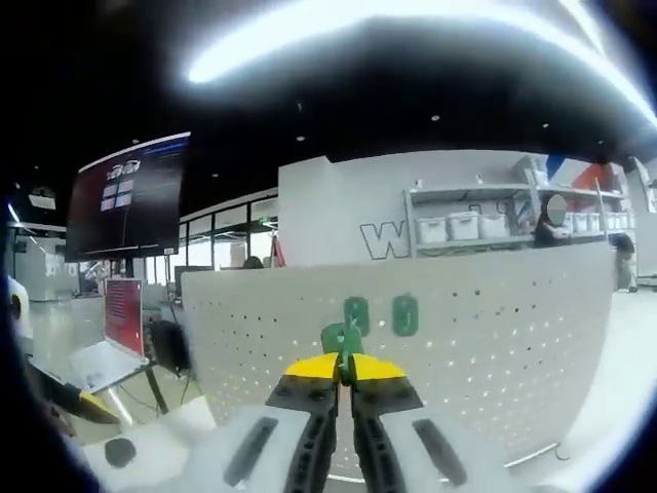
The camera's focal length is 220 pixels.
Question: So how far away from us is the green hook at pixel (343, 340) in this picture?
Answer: 0.13 meters

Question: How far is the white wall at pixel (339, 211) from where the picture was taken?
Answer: 2.83 meters

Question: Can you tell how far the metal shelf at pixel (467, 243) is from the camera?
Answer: 1.81 meters

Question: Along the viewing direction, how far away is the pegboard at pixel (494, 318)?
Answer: 0.18 meters

